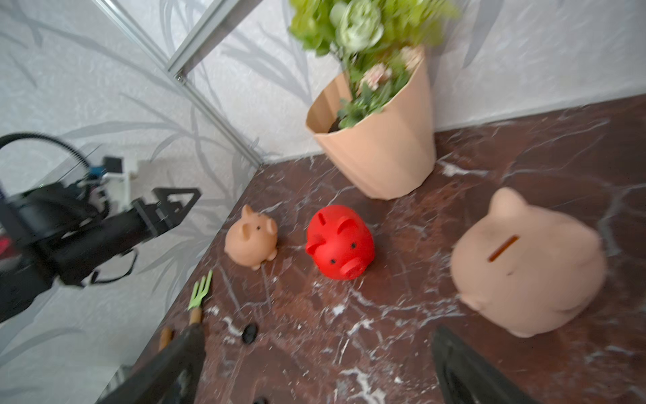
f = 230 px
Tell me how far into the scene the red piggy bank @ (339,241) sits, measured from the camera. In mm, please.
324 mm.
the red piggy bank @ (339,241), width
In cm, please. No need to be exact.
9 cm.
